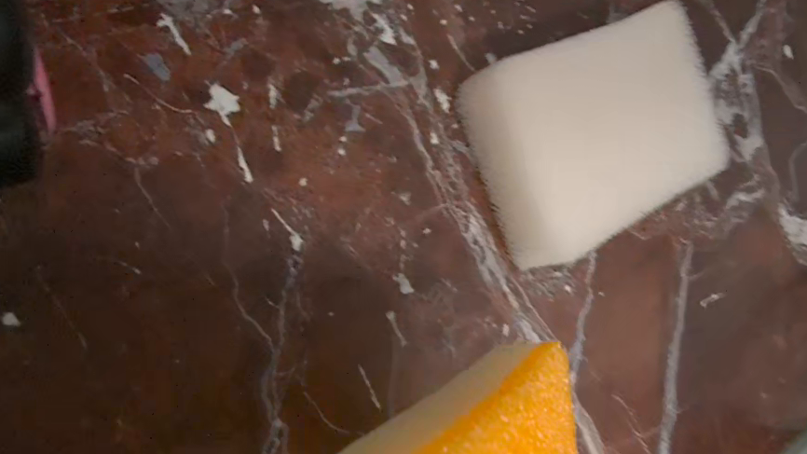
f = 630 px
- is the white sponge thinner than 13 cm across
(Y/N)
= Y
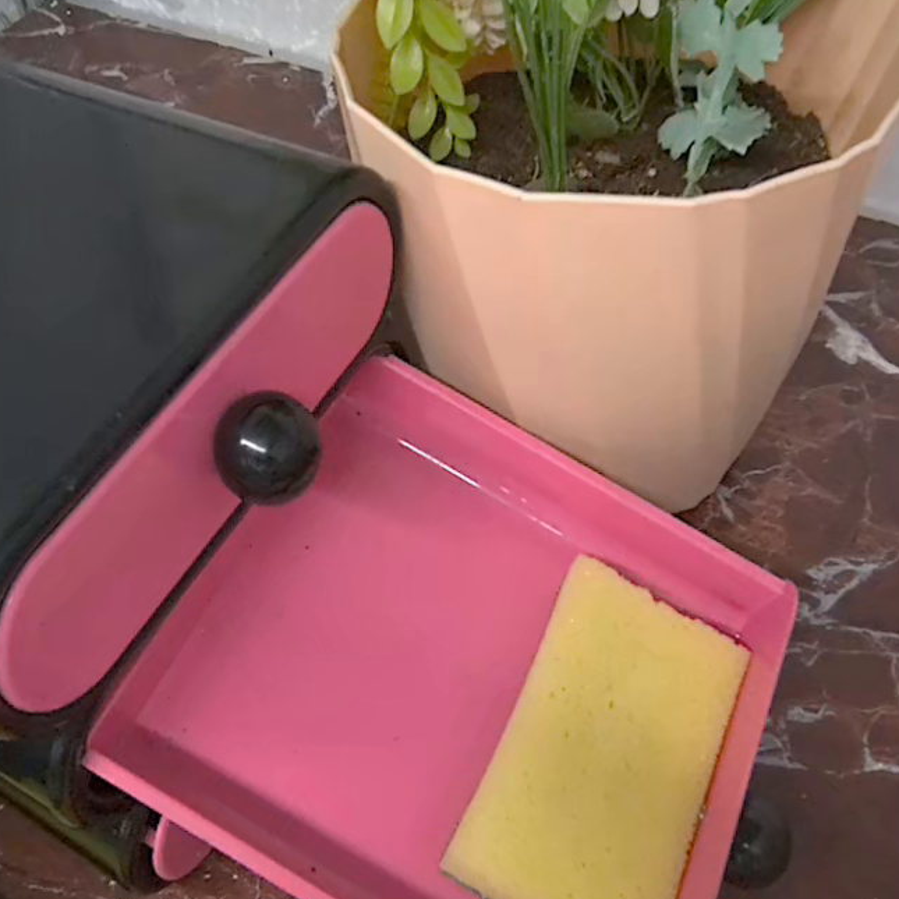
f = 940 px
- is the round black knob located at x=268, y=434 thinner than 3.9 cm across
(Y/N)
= Y
